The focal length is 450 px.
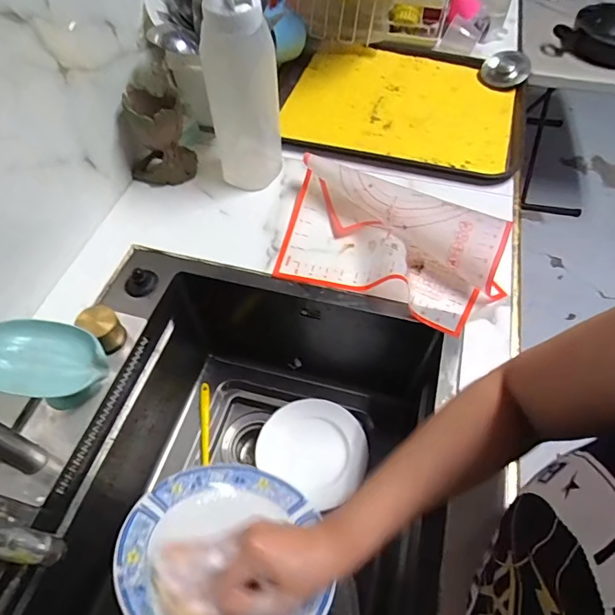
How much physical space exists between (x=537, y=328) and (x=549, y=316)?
67 millimetres

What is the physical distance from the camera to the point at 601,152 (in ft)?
7.251

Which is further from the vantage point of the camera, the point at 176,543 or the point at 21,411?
the point at 21,411

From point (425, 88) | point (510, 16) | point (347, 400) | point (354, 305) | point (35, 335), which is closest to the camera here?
point (35, 335)

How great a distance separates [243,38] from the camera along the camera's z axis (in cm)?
52.7

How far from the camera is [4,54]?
0.456m

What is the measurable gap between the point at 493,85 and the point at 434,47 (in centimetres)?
15.0

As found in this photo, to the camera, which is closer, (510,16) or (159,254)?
(159,254)

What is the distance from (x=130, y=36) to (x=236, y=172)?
231 millimetres

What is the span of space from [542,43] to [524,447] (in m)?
1.542

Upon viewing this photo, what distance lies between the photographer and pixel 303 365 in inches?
28.95

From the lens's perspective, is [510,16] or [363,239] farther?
[510,16]

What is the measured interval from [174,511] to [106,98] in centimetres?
52.9

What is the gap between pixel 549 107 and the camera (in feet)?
7.298

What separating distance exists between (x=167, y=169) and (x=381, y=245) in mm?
357

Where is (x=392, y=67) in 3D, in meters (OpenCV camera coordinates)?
(0.169, -0.476, 0.890)

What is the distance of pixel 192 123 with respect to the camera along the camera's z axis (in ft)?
2.524

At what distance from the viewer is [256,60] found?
1.837 feet

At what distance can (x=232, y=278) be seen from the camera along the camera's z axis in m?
0.606

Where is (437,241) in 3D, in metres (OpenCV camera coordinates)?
(0.171, -0.086, 0.588)

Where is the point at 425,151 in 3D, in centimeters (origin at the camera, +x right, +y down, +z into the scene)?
(19.3, -25.6, 73.6)

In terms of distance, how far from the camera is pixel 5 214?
579 mm

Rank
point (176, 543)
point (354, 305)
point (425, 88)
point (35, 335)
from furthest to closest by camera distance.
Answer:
1. point (425, 88)
2. point (354, 305)
3. point (35, 335)
4. point (176, 543)
